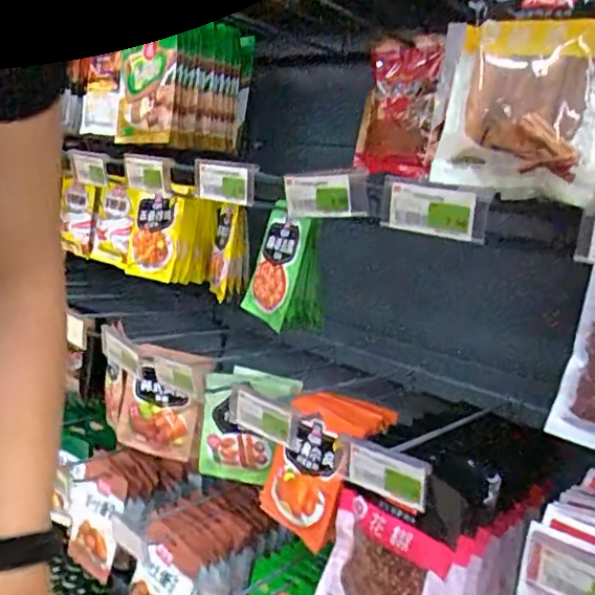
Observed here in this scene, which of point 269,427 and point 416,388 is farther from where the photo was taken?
point 416,388

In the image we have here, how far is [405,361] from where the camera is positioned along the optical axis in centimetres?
87.5

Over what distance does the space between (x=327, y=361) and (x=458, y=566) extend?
17.11 inches

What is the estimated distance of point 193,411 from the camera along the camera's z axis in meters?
0.909

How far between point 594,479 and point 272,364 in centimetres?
54.9

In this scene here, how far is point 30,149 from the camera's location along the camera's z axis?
372 millimetres

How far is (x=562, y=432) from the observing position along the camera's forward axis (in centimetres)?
54.7

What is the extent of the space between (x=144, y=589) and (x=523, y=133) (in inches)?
31.99

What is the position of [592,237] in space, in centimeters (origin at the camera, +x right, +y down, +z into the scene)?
(21.0, -4.3, 43.1)

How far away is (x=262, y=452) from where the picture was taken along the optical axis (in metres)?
0.842

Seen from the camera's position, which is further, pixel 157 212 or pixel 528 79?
pixel 157 212

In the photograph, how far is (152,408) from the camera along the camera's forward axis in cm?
89.4

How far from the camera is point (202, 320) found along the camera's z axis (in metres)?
1.126

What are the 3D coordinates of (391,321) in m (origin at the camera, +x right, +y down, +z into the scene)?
(0.139, 0.035, 0.901)

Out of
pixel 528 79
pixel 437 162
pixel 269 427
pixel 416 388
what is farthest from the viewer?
pixel 416 388

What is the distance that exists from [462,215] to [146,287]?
2.529 feet

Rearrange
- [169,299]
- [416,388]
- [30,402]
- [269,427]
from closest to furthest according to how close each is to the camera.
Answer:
1. [30,402]
2. [269,427]
3. [416,388]
4. [169,299]

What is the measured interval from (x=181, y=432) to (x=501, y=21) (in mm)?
665

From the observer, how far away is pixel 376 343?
36.16 inches

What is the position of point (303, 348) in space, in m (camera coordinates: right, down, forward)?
(0.010, 0.085, 1.015)

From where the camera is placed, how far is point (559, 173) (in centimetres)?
48.8

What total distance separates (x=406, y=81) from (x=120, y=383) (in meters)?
0.607

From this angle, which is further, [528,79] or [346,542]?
[346,542]
